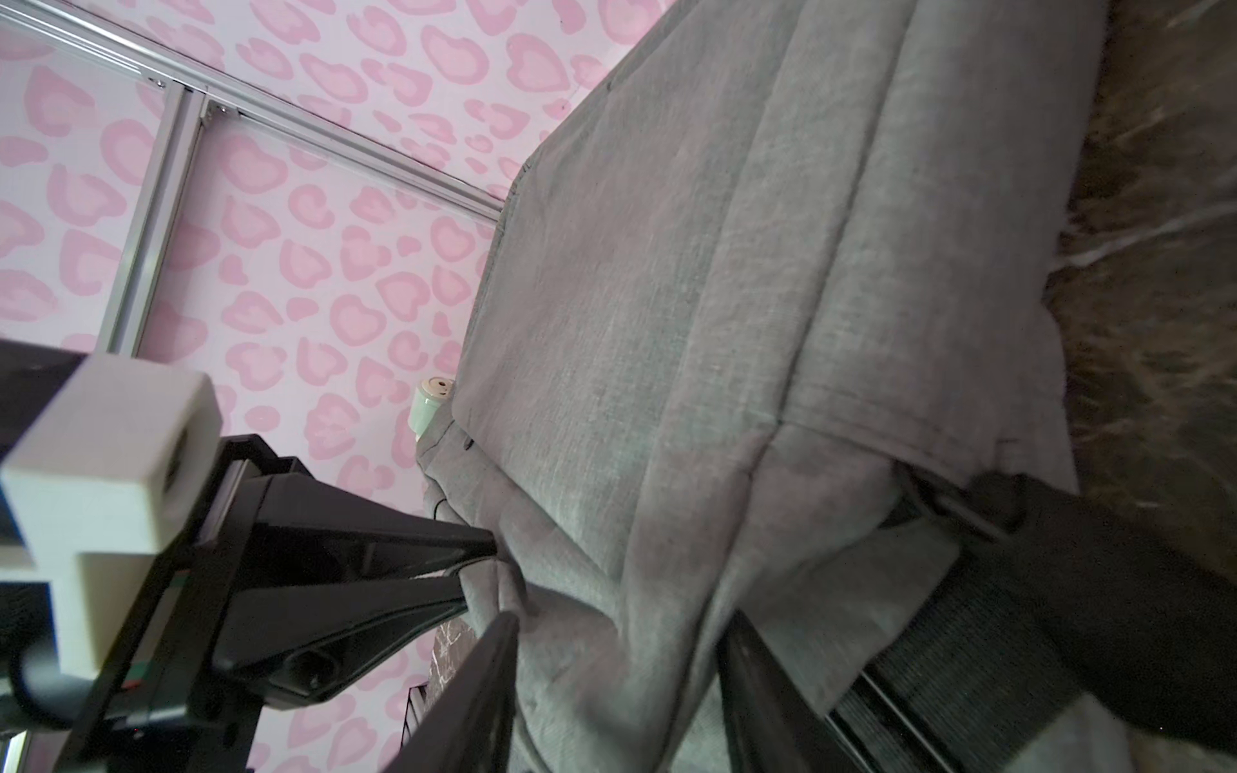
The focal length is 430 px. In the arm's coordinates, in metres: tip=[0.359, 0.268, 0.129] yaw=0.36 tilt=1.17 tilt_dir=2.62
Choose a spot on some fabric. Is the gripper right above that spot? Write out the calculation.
Fabric: pixel (757, 315)
Spot straight below the gripper: (628, 634)
Gap right in the picture ~ 0.034 m
Gap up in the picture ~ 0.063 m
Picture right, in the arm's axes = (cos(yaw), sin(yaw)) = (cos(0.36), sin(0.36)) = (0.936, 0.352)
Picture up, in the arm's axes = (-sin(yaw), cos(yaw)) = (-0.352, 0.936)
Move = gap right * picture right + gap up * picture up = 0.034 * (0.936, 0.352) + 0.063 * (-0.352, 0.936) = (0.010, 0.071) m
Target = tip + move = (0.359, 0.268) + (0.010, 0.071) = (0.369, 0.339) m
Length of the move = sqrt(0.010**2 + 0.071**2) = 0.072 m
Lined up (within 0.02 m)? 0.072 >= 0.02, so no
